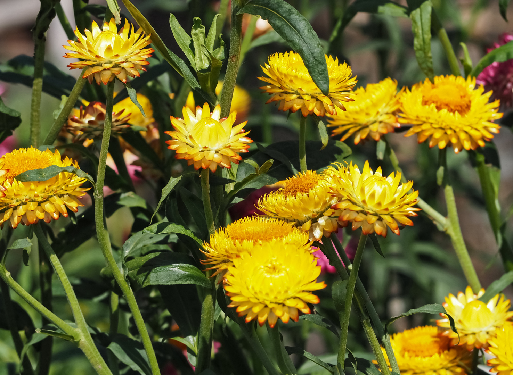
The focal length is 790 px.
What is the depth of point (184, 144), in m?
0.387
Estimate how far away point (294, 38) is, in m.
0.382
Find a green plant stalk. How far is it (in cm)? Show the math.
Pixel: (349, 298)
Edges: (339, 363), (361, 231)
Span in the image = sqrt((361 - 339)^2 + (363 - 231)^2) = 134 px
Actual span: about 6.4 cm
Distance = focal length * actual span / span in the image = 790 * 6.4 / 134 = 37.7 cm
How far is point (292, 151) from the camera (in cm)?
48.1
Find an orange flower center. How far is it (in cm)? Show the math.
Pixel: (448, 98)
Edges: (423, 94), (471, 103)
Span in the image = sqrt((471 - 423)^2 + (103 - 94)^2) = 49 px
Actual span: about 3.1 cm
Distance = focal length * actual span / span in the image = 790 * 3.1 / 49 = 50.0 cm
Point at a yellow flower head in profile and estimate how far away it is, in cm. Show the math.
Pixel: (247, 239)
Edges: (203, 252), (306, 232)
Span in the image = sqrt((306 - 203)^2 + (252 - 232)^2) = 105 px
Actual span: about 5.0 cm
Distance = focal length * actual span / span in the image = 790 * 5.0 / 105 = 37.6 cm
